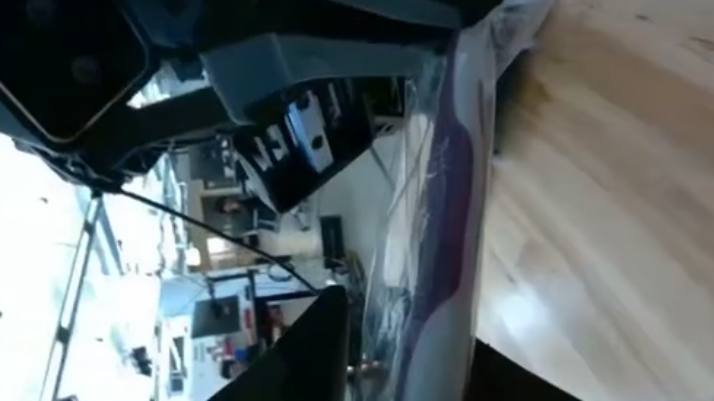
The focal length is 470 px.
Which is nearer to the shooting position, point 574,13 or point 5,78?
point 5,78

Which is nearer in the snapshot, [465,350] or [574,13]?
[465,350]

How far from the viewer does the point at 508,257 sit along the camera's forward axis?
0.41 m

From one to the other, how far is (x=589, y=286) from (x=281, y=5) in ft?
0.96

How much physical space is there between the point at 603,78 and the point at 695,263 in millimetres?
118

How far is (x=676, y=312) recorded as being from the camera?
258 millimetres

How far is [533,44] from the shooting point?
1.163ft

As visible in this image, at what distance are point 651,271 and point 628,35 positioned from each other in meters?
0.13

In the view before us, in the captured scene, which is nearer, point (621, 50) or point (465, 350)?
point (465, 350)

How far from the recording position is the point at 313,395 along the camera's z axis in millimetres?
58

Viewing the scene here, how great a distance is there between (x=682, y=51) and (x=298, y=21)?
0.22 meters

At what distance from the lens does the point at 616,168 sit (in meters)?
0.29

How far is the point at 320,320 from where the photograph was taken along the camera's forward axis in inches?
3.31

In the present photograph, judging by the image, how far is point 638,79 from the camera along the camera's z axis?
0.887 feet

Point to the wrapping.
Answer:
[418, 312]

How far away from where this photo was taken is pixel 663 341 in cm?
26.8

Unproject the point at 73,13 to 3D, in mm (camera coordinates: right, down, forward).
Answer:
(-77, -51, 127)

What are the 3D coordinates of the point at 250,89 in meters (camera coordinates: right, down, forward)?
(-0.029, -0.029, 0.127)
